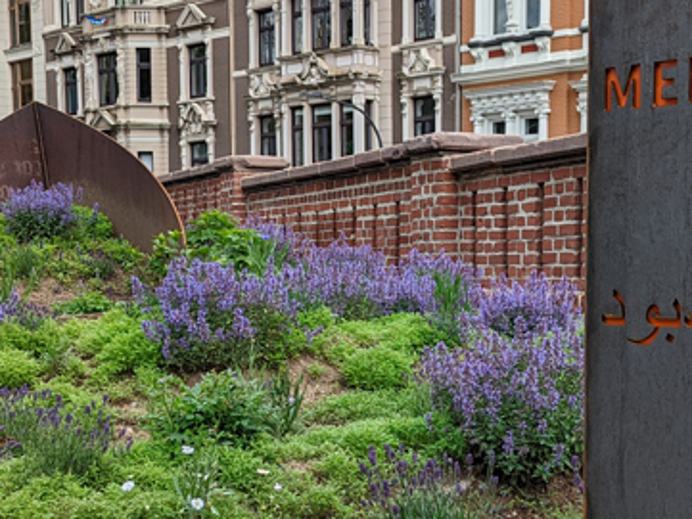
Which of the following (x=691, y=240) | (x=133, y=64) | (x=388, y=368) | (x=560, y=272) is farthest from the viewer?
(x=133, y=64)

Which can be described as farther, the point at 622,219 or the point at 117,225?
the point at 117,225

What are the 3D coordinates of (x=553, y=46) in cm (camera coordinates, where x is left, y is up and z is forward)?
(-533, 544, 2864)

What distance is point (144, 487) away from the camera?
13.2 ft

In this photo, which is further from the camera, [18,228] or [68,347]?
[18,228]

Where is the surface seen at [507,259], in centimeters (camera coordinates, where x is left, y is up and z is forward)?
(-125, 0, 860)

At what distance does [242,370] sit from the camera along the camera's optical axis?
19.2 ft

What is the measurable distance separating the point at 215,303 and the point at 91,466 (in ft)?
6.63

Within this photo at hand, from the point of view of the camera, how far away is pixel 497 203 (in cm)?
874

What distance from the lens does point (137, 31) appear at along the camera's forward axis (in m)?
40.3

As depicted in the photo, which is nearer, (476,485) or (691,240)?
(691,240)

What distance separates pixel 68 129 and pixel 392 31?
2312 cm

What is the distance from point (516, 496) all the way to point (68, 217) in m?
6.93

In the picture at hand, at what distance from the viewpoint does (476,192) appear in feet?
29.7

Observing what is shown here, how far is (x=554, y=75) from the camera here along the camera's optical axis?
28.4 metres

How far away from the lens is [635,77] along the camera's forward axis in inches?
73.8

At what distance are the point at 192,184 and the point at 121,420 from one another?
9.48m

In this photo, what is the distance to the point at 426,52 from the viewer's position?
104 feet

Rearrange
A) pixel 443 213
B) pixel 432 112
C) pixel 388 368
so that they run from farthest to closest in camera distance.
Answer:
pixel 432 112
pixel 443 213
pixel 388 368

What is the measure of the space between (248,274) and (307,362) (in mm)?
1046

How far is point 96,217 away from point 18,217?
650 mm

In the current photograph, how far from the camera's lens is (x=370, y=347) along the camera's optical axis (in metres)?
6.04

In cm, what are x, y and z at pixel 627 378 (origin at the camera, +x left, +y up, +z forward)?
(-49, -20, 189)
